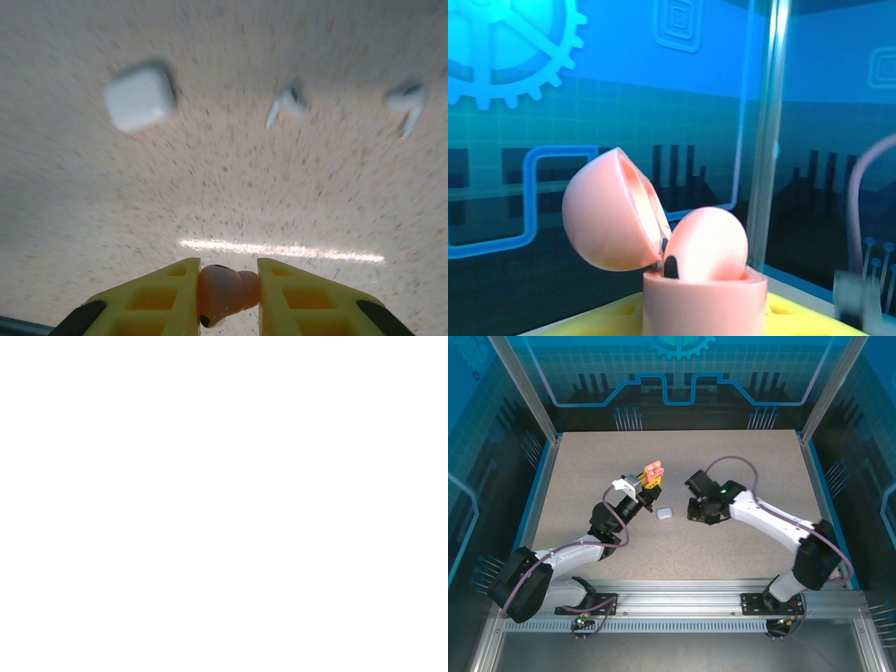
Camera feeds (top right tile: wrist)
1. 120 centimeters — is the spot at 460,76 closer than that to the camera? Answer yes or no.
yes
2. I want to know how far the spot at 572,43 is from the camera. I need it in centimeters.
56.2 centimeters, roughly.
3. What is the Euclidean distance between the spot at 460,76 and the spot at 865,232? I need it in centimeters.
74.5 centimeters or so.
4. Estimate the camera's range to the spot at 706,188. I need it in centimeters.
Approximately 78.8 centimeters.
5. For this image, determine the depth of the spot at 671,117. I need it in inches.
The camera is 27.5 inches from the spot at 671,117.
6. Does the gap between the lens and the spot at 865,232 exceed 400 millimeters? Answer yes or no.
yes
